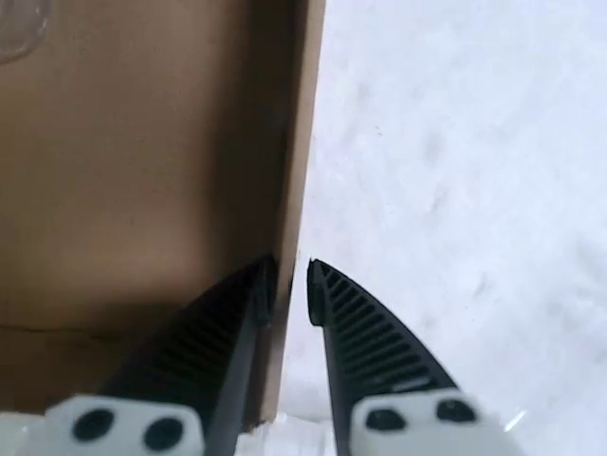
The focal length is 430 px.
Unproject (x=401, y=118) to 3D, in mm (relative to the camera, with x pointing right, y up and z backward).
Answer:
(39, 44, -173)

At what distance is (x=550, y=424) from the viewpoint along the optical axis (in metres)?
0.183

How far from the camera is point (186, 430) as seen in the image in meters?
0.073

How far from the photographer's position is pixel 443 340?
0.178 meters

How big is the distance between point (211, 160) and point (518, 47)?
0.130 meters

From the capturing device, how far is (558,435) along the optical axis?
0.604 ft

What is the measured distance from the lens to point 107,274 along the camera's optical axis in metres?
0.168

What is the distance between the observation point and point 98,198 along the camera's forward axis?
169 mm

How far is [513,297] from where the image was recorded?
176 mm

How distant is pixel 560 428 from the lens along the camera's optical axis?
183mm

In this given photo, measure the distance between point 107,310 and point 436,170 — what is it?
14.1 cm

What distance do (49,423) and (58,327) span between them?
106mm

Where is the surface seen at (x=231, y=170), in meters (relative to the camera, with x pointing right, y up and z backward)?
(-0.029, 0.023, -0.171)

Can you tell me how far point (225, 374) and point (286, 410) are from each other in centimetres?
9.9

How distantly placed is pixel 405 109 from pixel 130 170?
0.366 ft

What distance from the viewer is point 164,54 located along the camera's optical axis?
0.549 ft

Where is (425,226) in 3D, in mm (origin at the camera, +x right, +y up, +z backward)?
(50, 1, -175)

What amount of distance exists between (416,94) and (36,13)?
149 mm

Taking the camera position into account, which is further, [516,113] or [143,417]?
[516,113]

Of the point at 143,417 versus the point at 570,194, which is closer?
the point at 143,417

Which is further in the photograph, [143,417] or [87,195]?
[87,195]
